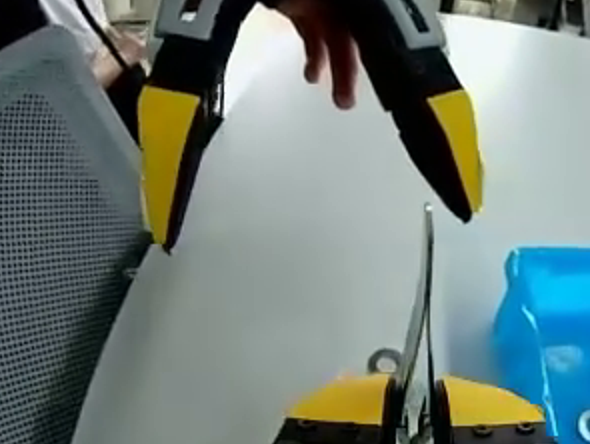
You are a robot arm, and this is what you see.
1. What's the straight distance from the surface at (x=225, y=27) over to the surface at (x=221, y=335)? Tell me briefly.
Approximately 6.2 inches.
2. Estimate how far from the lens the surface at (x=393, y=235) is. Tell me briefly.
Depth: 10.8 inches.
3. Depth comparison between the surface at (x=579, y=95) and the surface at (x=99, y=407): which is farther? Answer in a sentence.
The surface at (x=579, y=95) is more distant.
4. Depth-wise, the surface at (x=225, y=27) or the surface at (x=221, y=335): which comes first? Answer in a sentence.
The surface at (x=225, y=27) is nearer the lens.
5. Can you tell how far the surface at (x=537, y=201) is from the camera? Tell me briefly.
11.2 inches.
